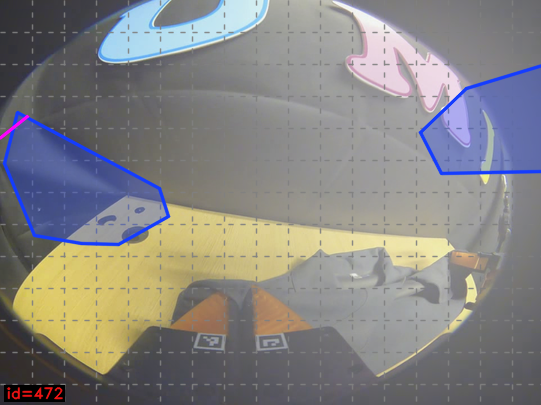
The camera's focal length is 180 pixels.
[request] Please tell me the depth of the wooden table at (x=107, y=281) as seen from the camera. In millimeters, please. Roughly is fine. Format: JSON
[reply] {"estimate_mm": 135}
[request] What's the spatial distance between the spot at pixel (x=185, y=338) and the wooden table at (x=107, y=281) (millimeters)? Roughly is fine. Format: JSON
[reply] {"estimate_mm": 184}
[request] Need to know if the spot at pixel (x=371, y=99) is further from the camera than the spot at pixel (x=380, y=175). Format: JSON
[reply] {"estimate": false}
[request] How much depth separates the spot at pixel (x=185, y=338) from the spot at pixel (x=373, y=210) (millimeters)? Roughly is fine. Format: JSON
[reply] {"estimate_mm": 256}
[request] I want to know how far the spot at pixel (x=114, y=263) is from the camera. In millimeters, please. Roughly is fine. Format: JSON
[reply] {"estimate_mm": 165}
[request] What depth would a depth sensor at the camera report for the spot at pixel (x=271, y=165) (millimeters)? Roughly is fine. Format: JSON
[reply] {"estimate_mm": 262}
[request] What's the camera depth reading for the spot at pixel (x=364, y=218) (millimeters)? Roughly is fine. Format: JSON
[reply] {"estimate_mm": 327}
